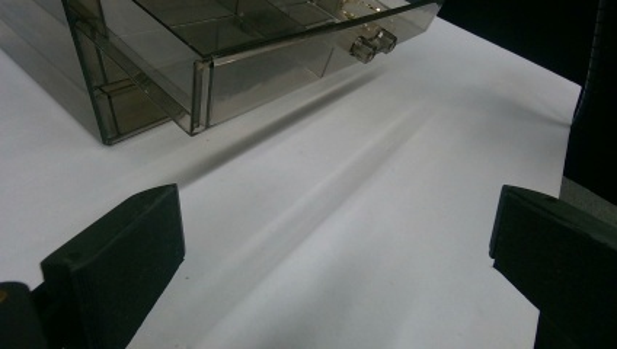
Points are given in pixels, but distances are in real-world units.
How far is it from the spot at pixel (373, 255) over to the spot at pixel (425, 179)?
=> about 0.087 metres
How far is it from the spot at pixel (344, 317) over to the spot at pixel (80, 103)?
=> about 0.181 metres
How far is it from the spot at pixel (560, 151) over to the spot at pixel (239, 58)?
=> about 0.357 metres
